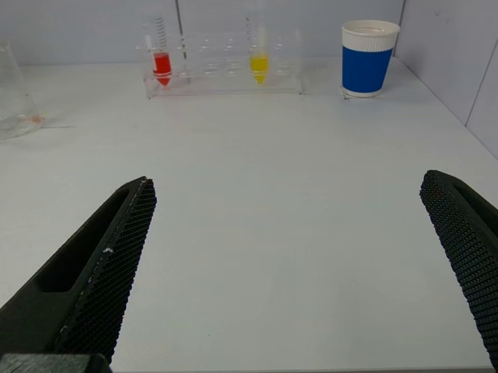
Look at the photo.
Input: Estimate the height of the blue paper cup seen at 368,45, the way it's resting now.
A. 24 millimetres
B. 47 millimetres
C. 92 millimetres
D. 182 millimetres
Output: C.
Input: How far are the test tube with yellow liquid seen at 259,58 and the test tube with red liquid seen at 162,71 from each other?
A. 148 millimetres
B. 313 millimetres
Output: A.
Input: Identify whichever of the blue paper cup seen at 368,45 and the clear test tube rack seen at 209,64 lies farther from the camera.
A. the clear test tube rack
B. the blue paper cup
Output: A.
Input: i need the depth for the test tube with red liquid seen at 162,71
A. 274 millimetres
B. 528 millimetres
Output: B.
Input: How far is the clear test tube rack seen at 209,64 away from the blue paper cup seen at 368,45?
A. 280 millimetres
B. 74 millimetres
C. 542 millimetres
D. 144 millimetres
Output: A.
